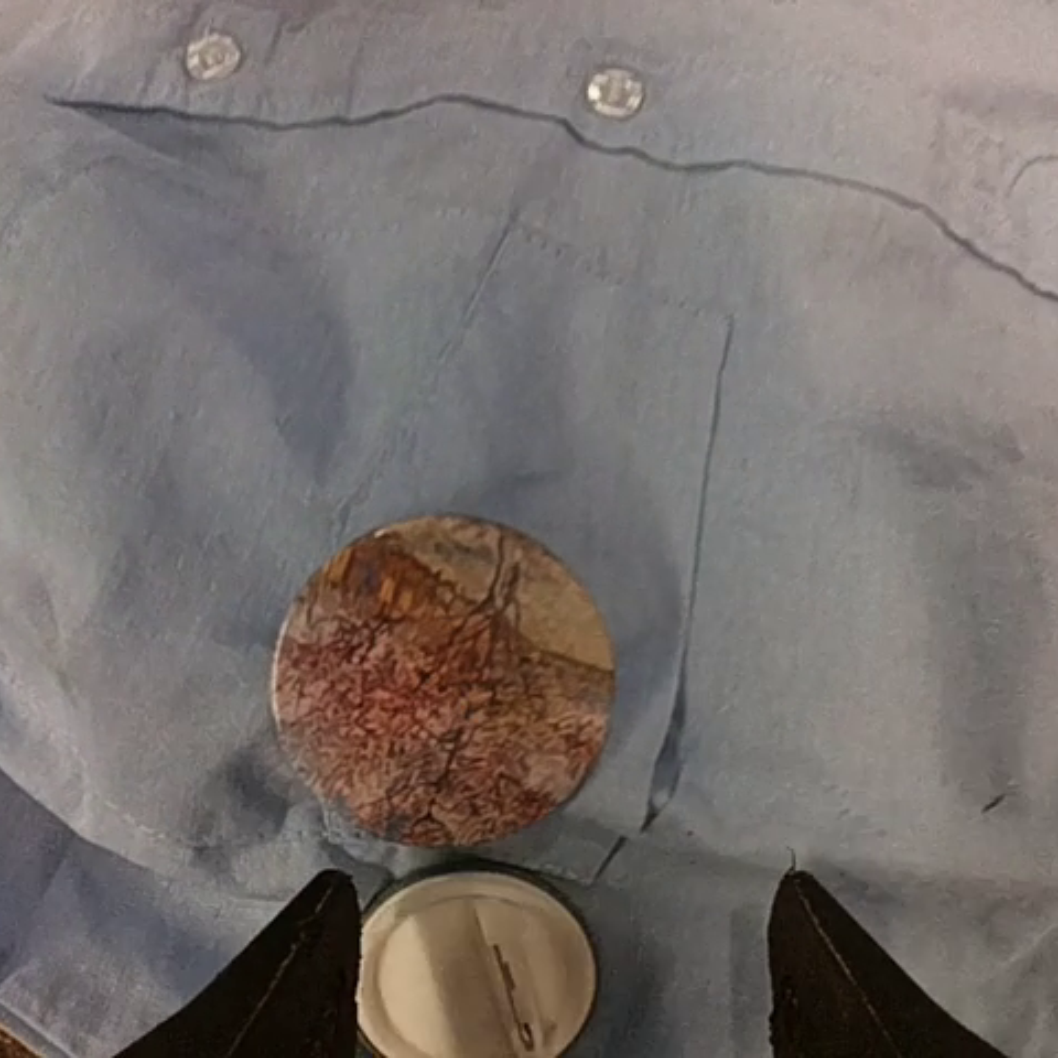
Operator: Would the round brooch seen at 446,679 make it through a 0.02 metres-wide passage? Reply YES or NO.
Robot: NO
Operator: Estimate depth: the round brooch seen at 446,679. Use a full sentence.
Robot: The round brooch seen at 446,679 sits 91 millimetres from the camera.
